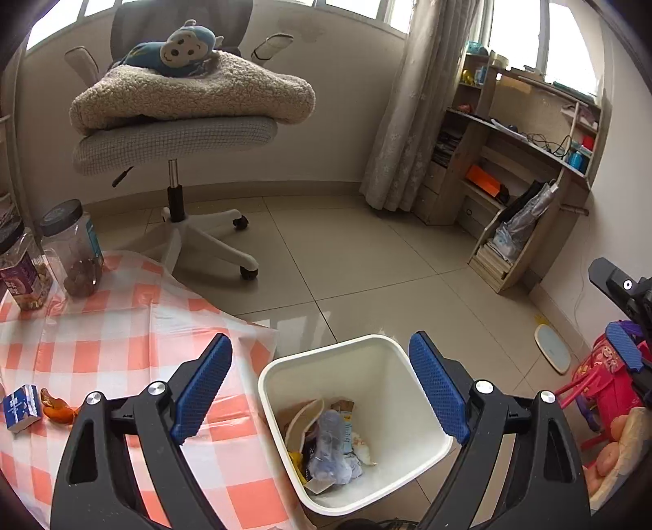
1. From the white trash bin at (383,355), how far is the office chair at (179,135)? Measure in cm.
53.0
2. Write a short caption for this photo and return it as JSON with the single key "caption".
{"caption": "A robot gripper near a white bin in a tiled room with an office chair and a wooden shelf"}
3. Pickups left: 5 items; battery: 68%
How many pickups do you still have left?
5 items
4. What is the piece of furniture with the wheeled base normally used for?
It is normally used for sitting on, often at a desk.
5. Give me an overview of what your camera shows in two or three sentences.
My two black gripper fingers with blue pads are in front of a white bin holding assorted items on a tiled floor. To the left, a red-and-white checked cloth has jars and small items on it, and behind it is an office chair with a fleecy cushion and a blue plush toy. A wooden shelf unit full of odds and ends stands by the curtain on the right.
